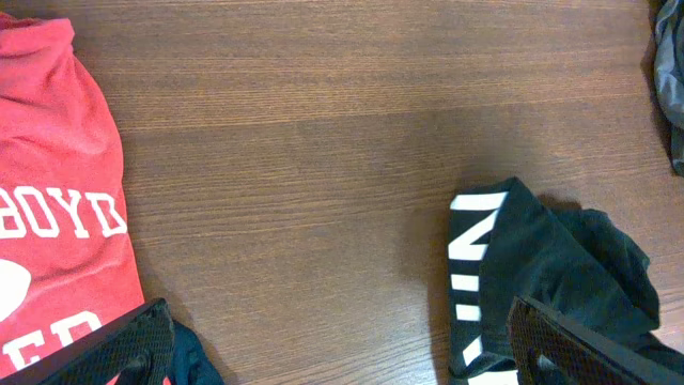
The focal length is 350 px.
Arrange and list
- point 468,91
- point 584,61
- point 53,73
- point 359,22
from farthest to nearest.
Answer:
point 584,61 → point 468,91 → point 359,22 → point 53,73

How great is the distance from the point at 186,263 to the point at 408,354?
238mm

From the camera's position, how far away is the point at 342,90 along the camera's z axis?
1.165ft

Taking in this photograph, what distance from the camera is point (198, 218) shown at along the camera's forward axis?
320 mm

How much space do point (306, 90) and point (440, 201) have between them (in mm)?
182

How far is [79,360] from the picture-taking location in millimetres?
63

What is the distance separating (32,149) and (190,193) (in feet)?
0.39

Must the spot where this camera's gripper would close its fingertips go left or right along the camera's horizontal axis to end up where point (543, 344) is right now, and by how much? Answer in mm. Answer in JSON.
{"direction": "right", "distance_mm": 47}

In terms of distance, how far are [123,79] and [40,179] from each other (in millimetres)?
109

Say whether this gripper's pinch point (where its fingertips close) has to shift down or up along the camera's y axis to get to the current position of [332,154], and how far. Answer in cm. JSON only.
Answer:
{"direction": "up", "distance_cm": 7.3}

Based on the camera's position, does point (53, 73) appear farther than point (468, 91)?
No

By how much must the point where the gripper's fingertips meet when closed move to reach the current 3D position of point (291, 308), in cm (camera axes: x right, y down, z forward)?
(-4.9, 7.7, 23.9)

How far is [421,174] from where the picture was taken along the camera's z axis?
14.55 inches

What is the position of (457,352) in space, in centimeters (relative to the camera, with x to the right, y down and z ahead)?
(11.5, 15.9, 34.5)

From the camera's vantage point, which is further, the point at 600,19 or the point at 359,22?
the point at 600,19

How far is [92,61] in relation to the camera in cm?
30.7

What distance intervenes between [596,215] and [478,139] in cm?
14.6

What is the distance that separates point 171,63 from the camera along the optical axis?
32.1 cm

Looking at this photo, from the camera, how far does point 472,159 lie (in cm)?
38.3

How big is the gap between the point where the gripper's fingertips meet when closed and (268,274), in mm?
250

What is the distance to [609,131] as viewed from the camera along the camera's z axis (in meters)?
0.43

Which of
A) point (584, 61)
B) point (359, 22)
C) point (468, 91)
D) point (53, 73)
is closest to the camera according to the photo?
point (53, 73)

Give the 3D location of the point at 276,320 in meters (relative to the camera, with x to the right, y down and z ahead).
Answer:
(-0.064, 0.121, 0.331)

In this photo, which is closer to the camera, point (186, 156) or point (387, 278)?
point (186, 156)

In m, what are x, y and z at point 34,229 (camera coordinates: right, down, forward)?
(-0.238, 0.028, 0.265)

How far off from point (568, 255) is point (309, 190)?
0.832 feet

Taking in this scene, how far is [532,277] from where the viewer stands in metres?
0.31
